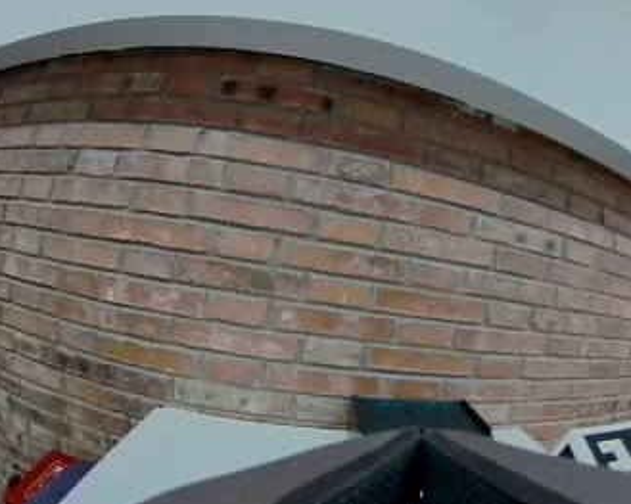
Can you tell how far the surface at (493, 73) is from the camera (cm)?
38.4
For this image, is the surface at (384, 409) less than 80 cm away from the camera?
yes
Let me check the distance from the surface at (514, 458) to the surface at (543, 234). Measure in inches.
25.1
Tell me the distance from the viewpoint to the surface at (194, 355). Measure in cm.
55.9
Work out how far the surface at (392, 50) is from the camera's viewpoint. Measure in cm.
41.9
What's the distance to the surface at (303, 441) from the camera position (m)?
0.488
